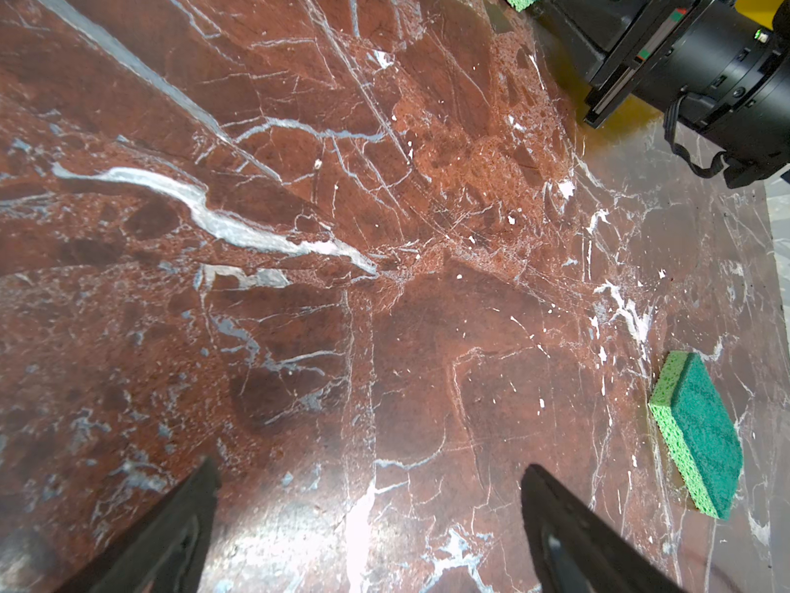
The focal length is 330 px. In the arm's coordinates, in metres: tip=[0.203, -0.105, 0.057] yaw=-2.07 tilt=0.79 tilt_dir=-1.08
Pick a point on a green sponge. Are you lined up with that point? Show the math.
Green sponge: pixel (691, 414)
Going straight down, the gripper lands at: (303, 446)
Gap right in the image ≈ 0.323 m
Gap up in the image ≈ -0.012 m (measured in the arm's xy plane; from this camera angle, the point appears above the landing spot)
Image right, in the arm's axes = (cos(yaw), sin(yaw)) = (cos(-2.07), sin(-2.07)) = (-0.479, -0.878)
Image up, in the arm's axes = (-sin(yaw), cos(yaw)) = (0.878, -0.479)
Move = gap right × image right + gap up × image up = 0.323 × (-0.479, -0.878) + (-0.012) × (0.878, -0.479) = (-0.165, -0.278) m
New position = tip + move = (0.203, -0.105) + (-0.165, -0.278) = (0.038, -0.383) m
Length of the move = √((-0.165)² + (-0.278)²) = 0.323 m
Lined up (within 0.02 m)? 0.323 ≥ 0.02, so no
